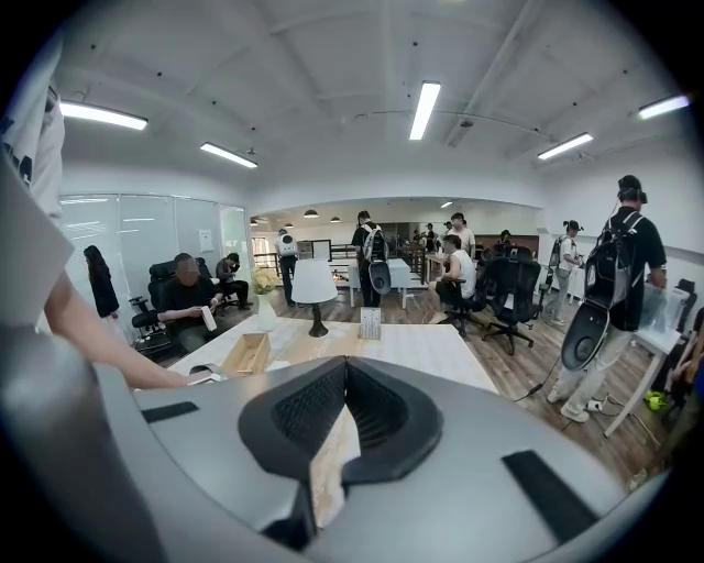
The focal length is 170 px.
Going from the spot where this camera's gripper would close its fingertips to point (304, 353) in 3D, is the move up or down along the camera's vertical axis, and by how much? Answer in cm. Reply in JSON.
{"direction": "down", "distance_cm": 25.7}

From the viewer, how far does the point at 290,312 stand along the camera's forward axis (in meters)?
2.825

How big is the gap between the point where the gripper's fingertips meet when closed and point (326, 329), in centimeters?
73.1

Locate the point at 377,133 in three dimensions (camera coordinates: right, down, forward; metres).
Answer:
(0.564, -2.998, 2.796)

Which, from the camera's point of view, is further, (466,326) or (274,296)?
(274,296)

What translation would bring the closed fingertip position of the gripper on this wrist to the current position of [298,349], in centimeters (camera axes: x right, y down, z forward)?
(-21.5, 25.2, 55.4)

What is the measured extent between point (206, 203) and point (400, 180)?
4188 millimetres

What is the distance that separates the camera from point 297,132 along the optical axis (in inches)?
106.11

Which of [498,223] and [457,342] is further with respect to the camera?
[498,223]

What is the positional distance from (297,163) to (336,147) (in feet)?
3.201

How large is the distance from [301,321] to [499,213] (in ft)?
18.451

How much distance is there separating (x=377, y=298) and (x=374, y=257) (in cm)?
66.2

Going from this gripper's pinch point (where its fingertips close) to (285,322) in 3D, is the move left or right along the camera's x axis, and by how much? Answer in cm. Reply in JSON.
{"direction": "left", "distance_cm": 36.5}

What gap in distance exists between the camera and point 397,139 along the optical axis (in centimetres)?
286.0

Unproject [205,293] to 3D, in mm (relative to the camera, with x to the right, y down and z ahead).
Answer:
(-1341, 142, 1242)

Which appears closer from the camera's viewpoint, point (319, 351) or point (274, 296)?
point (319, 351)

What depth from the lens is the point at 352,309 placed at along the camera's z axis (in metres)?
2.791

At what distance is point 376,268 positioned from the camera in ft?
6.879

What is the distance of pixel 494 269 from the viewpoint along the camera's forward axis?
5.088ft

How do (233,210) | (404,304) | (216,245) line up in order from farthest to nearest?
(233,210) → (216,245) → (404,304)

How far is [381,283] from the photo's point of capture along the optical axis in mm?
2086

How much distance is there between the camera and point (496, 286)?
1.560 m

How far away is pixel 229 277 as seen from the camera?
107.97 inches

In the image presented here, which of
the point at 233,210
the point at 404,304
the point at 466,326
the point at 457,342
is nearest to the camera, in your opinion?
the point at 457,342

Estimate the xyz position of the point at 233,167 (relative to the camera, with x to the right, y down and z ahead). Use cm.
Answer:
(-286.7, -270.2, 313.6)

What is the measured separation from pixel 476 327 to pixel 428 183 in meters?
2.908

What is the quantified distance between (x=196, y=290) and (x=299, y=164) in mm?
3554
